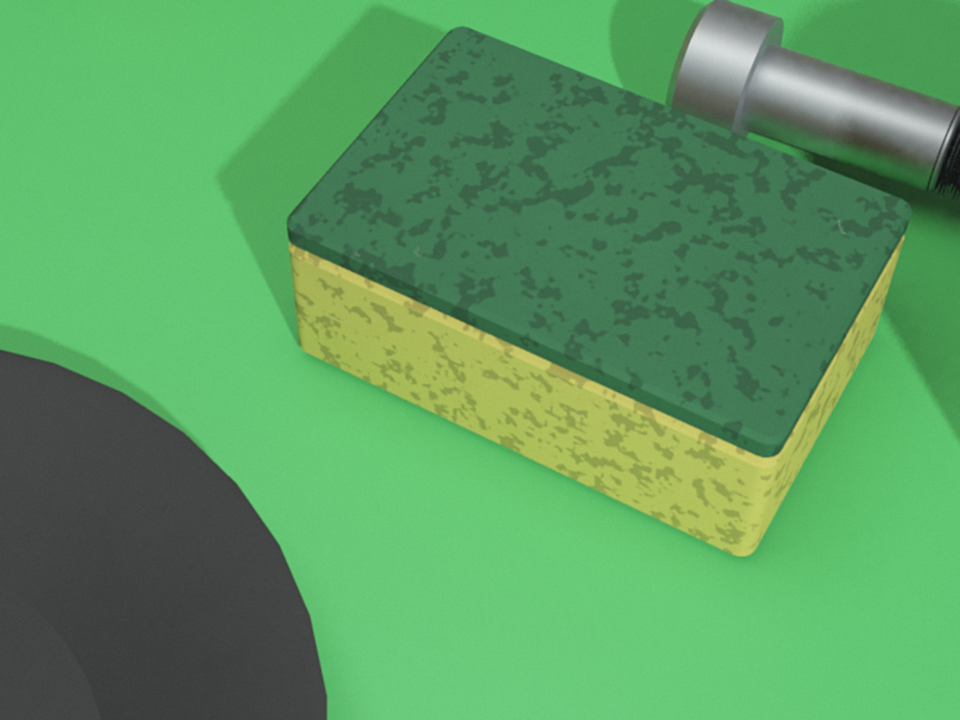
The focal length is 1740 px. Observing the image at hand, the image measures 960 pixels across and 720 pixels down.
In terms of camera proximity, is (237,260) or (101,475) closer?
(101,475)

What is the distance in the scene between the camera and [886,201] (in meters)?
0.331

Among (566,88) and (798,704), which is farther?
(566,88)

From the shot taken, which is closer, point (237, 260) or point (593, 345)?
point (593, 345)

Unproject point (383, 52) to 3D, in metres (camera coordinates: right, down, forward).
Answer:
(-0.023, -0.073, 0.411)

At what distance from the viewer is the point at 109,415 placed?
0.322 metres

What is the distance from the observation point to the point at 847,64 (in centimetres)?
41.1

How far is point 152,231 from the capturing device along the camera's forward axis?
375 mm

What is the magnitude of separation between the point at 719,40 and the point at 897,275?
6.3 centimetres

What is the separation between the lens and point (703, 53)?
372 millimetres

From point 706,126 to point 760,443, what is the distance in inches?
2.96

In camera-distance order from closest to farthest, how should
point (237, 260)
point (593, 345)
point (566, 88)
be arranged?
point (593, 345), point (566, 88), point (237, 260)

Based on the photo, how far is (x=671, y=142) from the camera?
0.339m

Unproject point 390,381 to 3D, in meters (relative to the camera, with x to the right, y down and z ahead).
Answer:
(-0.018, 0.004, 0.344)

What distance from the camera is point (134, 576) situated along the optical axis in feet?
1.018

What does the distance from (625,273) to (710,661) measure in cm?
7.2

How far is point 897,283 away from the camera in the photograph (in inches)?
14.56

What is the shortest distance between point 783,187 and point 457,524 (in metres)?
0.089

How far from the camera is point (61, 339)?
35.7 centimetres

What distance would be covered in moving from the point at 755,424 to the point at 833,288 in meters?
0.035

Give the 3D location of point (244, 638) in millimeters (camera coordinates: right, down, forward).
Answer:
(-40, 48, 297)

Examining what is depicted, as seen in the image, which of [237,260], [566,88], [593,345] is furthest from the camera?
[237,260]

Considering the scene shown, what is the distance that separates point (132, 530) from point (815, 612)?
4.94 inches
